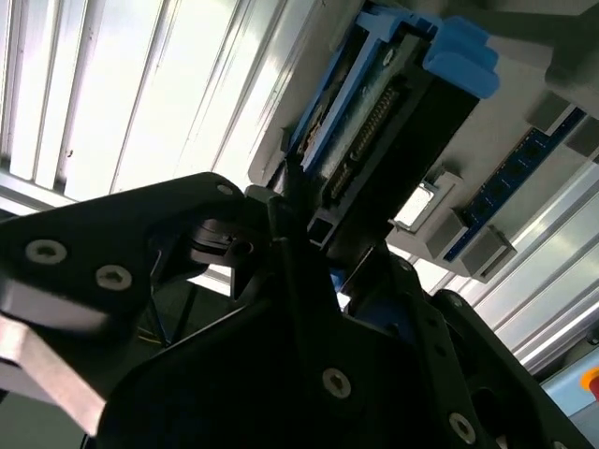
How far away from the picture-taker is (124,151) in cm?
26.9

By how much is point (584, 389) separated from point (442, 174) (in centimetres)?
27.4

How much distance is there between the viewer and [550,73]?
110 mm

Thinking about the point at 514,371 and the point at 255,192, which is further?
the point at 255,192

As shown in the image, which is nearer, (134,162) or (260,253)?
(260,253)

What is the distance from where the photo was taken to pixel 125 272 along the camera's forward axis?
0.069 meters

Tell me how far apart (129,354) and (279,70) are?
21.0cm

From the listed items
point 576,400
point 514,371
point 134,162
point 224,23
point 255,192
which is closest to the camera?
point 514,371

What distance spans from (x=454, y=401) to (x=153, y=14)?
0.816 ft

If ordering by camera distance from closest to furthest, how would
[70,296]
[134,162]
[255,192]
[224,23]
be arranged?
1. [70,296]
2. [255,192]
3. [224,23]
4. [134,162]

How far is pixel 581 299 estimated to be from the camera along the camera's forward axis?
336 mm

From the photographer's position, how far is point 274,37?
0.744 ft

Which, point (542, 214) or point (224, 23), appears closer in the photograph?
point (224, 23)

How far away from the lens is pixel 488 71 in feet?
0.287

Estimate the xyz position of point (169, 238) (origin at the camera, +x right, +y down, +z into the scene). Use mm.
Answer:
(-31, 4, 90)

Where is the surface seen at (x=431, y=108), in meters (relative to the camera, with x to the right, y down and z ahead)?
(0.035, -0.029, 0.095)

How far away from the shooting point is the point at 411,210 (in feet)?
0.874

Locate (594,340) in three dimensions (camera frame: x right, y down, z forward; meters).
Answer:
(0.273, 0.109, 0.338)

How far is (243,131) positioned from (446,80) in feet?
0.608

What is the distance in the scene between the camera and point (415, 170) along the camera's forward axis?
104 millimetres

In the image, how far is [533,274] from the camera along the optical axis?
1.055ft

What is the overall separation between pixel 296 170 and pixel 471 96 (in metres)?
0.077

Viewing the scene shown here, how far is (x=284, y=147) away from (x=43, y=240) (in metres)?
0.185
